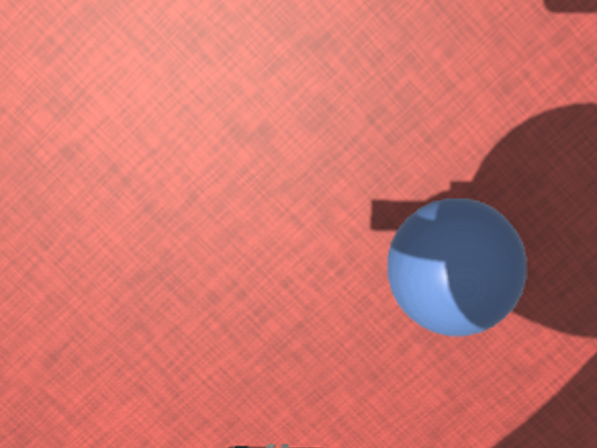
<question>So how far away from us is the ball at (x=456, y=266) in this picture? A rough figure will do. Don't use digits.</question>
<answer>thirty-two centimetres</answer>
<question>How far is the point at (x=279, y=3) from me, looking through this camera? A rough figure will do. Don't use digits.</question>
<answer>thirty-five centimetres</answer>
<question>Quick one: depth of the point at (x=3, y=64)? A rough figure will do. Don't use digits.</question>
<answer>thirty-six centimetres</answer>
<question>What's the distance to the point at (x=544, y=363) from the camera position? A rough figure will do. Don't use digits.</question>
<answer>thirty-eight centimetres</answer>
